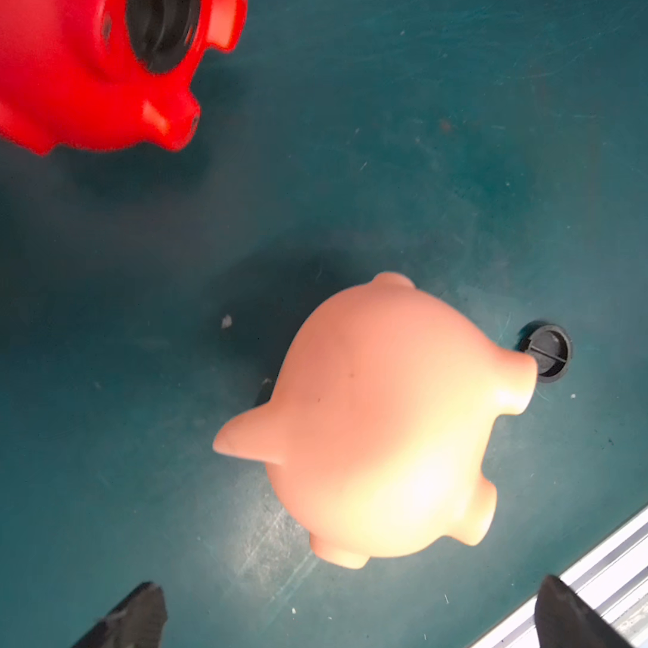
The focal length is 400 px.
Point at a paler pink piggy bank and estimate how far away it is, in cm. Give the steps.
Location: (371, 430)
Edges: (310, 535), (475, 326)
Size in the image = √((475 - 310)² + (535 - 326)²) = 266 px
Actual size ≈ 10.0 cm
Distance = focal length · actual size / size in the image = 400 · 10.0 / 266 = 15.0 cm
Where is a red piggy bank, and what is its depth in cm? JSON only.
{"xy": [64, 58], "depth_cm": 12.5}
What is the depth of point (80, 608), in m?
0.225
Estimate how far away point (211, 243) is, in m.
0.218
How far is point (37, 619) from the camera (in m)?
0.221
